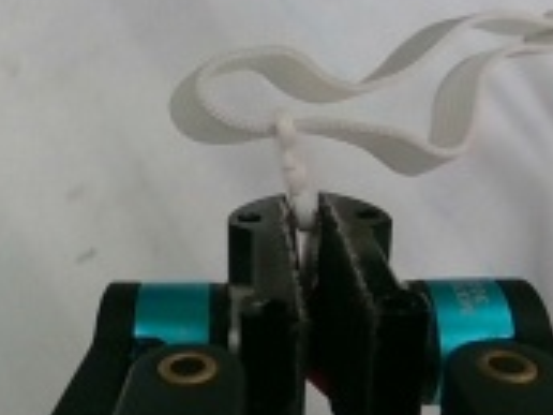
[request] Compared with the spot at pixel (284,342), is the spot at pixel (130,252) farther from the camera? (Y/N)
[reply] Y
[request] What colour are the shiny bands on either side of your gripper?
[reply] Teal blue
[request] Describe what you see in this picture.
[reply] A black gripper with teal bands is in front of a looped white strap, with a thin white piece between its jaws, against a pale background.
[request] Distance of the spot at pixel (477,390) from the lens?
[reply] 0.067 m
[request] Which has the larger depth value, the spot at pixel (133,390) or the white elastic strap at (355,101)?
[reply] the white elastic strap at (355,101)
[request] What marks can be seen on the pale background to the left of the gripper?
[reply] Faint grey smudges
